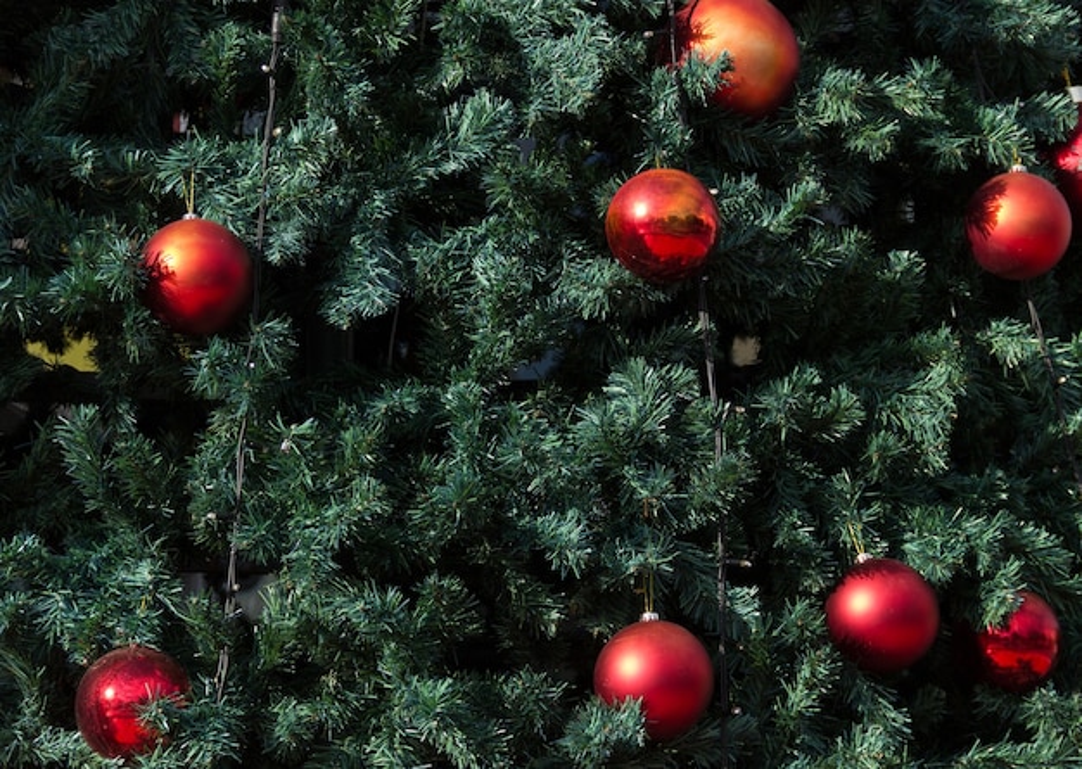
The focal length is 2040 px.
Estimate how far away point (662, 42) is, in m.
2.315
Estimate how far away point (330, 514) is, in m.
2.058
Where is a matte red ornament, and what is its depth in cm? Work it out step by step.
Location: (657, 674)
Endpoints: (612, 636), (702, 712)
Apparent span = √((702 - 612)² + (712 - 636)²) = 118 px
True span ≈ 12.0 cm
Depth = focal length · true span / apparent span = 2040 · 12.0 / 118 = 207.5 cm
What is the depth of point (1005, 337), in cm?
240.9
